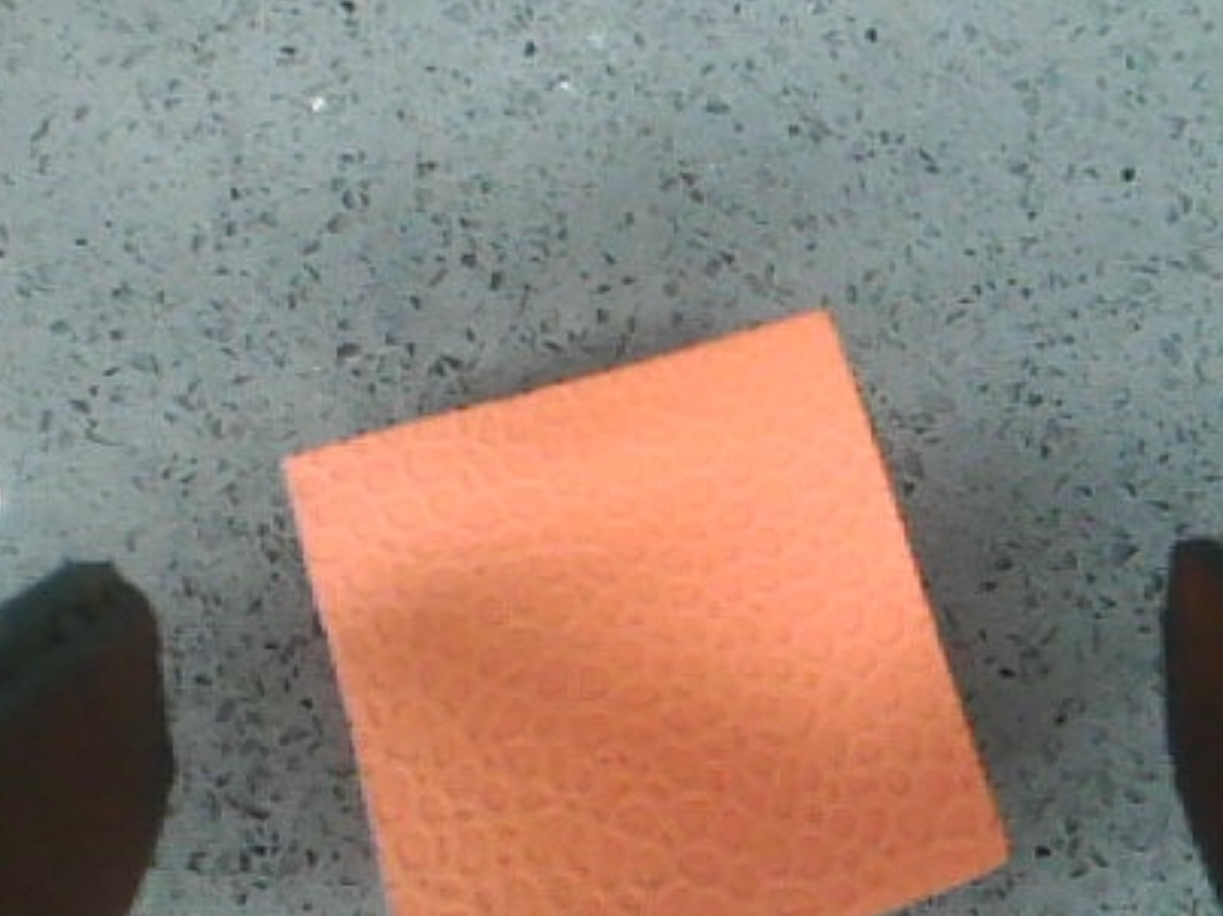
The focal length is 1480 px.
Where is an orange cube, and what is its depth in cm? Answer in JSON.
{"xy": [669, 747], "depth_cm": 14.4}
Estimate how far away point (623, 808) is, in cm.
14.2
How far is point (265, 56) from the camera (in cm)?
23.1
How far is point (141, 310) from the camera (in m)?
0.217
